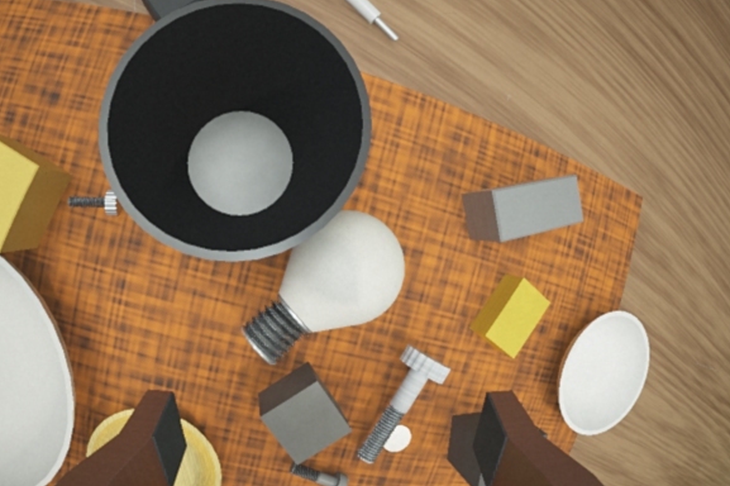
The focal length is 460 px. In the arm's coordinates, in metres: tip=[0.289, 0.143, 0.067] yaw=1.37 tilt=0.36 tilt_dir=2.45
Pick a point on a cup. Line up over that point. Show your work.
Cup: pixel (234, 128)
Where the gripper would land: (290, 329)
Offset right in the image ≈ -0.031 m
Offset up in the image ≈ 0.110 m
Image right, in the arm's axes = (cos(yaw), sin(yaw)) = (cos(1.37), sin(1.37)) = (0.199, 0.980)
Image up, in the arm's axes = (-sin(yaw), cos(yaw)) = (-0.980, 0.199)
Move = offset right × image right + offset up × image up = -0.031 × (0.199, 0.980) + 0.110 × (-0.980, 0.199) = (-0.114, -0.008) m
Target = tip + move = (0.289, 0.143) + (-0.114, -0.008) = (0.175, 0.135) m
Distance to move = √((-0.114)² + (-0.008)²) = 0.114 m
Lined up before the move (within 0.02 m)? 0.114 ≥ 0.02, so no
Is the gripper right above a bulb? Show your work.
Bulb: pixel (330, 284)
Where the gripper would land: (290, 329)
Offset right in the image ≈ 0.013 m
Offset up in the image ≈ 0.032 m
Image right, in the arm's axes = (cos(yaw), sin(yaw)) = (cos(1.37), sin(1.37)) = (0.199, 0.980)
Image up, in the arm's axes = (-sin(yaw), cos(yaw)) = (-0.980, 0.199)
Move = offset right × image right + offset up × image up = 0.013 × (0.199, 0.980) + 0.032 × (-0.980, 0.199) = (-0.029, 0.019) m
Target = tip + move = (0.289, 0.143) + (-0.029, 0.019) = (0.260, 0.162) m
Distance to move = √((-0.029)² + 0.019²) = 0.035 m
Lined up (within 0.02 m)? 0.035 ≥ 0.02, so no
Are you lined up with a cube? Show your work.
Cube: pixel (303, 413)
Where the gripper would land: (290, 329)
Offset right in the image ≈ 0.002 m
Offset up in the image ≈ -0.036 m
Image right, in the arm's axes = (cos(yaw), sin(yaw)) = (cos(1.37), sin(1.37)) = (0.199, 0.980)
Image up, in the arm's axes = (-sin(yaw), cos(yaw)) = (-0.980, 0.199)
Move = offset right × image right + offset up × image up = 0.002 × (0.199, 0.980) + (-0.036) × (-0.980, 0.199) = (0.036, -0.005) m
Target = tip + move = (0.289, 0.143) + (0.036, -0.005) = (0.325, 0.138) m
Distance to move = √(0.036² + (-0.005)²) = 0.036 m
Lined up (within 0.02 m)? 0.036 ≥ 0.02, so no
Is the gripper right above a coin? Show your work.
Coin: pixel (399, 439)
Where the gripper would land: (290, 329)
Offset right in the image ≈ 0.066 m
Offset up in the image ≈ -0.075 m
Image right, in the arm's axes = (cos(yaw), sin(yaw)) = (cos(1.37), sin(1.37)) = (0.199, 0.980)
Image up, in the arm's axes = (-sin(yaw), cos(yaw)) = (-0.980, 0.199)
Move = offset right × image right + offset up × image up = 0.066 × (0.199, 0.980) + (-0.075) × (-0.980, 0.199) = (0.087, 0.050) m
Target = tip + move = (0.289, 0.143) + (0.087, 0.050) = (0.376, 0.193) m
Distance to move = √(0.087² + 0.050²) = 0.100 m
Lined up (within 0.02 m)? 0.100 ≥ 0.02, so no
